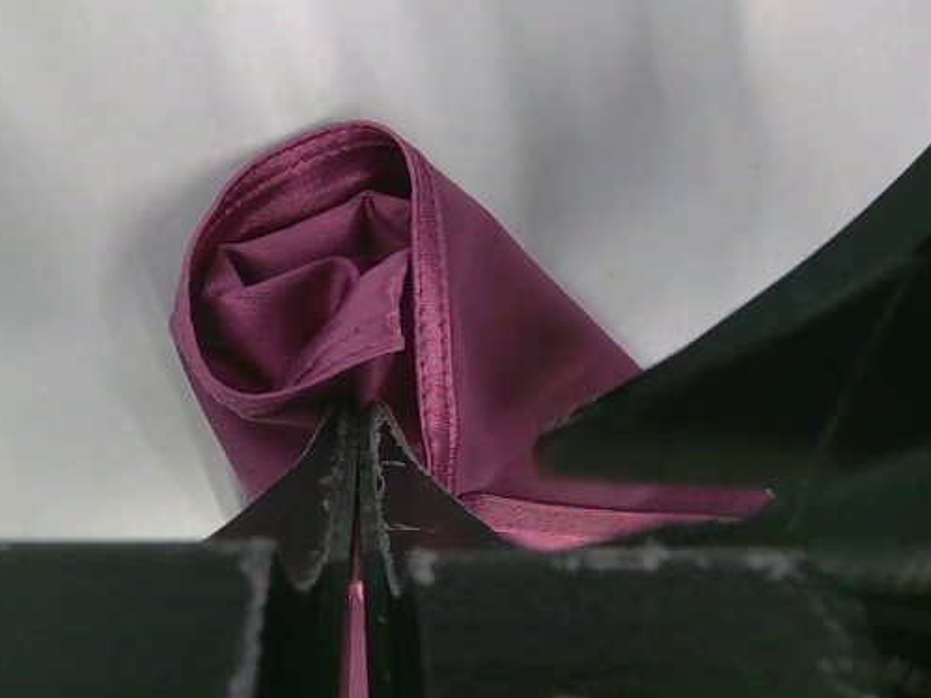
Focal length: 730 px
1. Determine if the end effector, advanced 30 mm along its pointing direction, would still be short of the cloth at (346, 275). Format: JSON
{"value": false}
